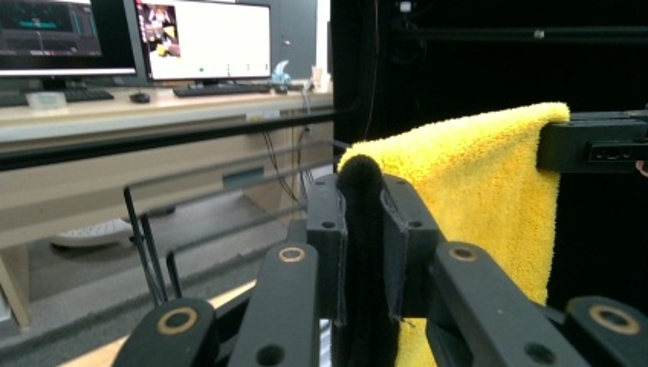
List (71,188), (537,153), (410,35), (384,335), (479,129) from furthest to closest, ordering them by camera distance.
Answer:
(410,35), (71,188), (537,153), (479,129), (384,335)

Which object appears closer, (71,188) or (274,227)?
(71,188)

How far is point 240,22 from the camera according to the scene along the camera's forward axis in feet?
5.36

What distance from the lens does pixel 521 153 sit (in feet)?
0.53

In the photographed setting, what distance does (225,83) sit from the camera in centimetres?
170.2

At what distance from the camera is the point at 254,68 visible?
68.94 inches

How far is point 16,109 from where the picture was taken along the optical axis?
1.11 metres

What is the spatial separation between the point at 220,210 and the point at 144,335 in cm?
208.2

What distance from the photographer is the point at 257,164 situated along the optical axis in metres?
1.62

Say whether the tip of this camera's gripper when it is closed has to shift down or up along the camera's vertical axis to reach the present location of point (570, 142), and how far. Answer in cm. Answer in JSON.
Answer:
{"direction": "up", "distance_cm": 2.6}

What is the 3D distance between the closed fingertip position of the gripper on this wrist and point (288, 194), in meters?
1.70

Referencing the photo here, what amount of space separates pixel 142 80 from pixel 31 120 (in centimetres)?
58.7

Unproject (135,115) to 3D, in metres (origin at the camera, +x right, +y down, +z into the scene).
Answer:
(-0.680, -0.246, 1.185)

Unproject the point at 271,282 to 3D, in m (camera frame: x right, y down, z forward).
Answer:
(-0.010, 0.019, 0.063)

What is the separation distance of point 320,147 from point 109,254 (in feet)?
3.85

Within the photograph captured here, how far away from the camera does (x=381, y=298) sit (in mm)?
93

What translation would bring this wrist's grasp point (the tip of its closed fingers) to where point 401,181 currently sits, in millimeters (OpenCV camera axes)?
(14, -8, -13)

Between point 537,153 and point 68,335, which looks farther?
point 68,335

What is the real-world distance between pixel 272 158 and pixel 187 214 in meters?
0.72

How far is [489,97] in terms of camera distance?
120.8cm

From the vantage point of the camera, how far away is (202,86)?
1.64 metres

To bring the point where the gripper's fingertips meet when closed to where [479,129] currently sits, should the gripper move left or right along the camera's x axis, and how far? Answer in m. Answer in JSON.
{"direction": "right", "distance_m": 0.057}

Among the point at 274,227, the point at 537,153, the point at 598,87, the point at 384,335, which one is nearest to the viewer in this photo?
the point at 384,335

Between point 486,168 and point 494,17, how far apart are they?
120.6 centimetres

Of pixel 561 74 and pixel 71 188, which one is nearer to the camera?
pixel 561 74

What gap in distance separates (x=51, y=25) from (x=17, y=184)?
25.70 inches

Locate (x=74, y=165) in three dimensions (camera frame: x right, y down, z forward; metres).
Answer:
(-0.882, -0.063, 1.159)
